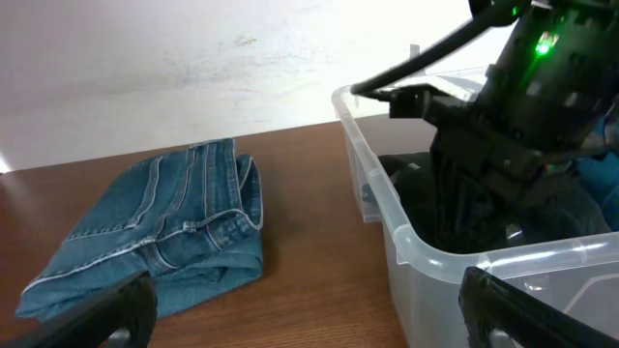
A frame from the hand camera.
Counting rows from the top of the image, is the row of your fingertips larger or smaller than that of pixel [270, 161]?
larger

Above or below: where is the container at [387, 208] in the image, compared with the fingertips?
above

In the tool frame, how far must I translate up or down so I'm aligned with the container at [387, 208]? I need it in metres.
down 0.024 m

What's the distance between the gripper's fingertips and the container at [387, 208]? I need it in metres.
0.096 m

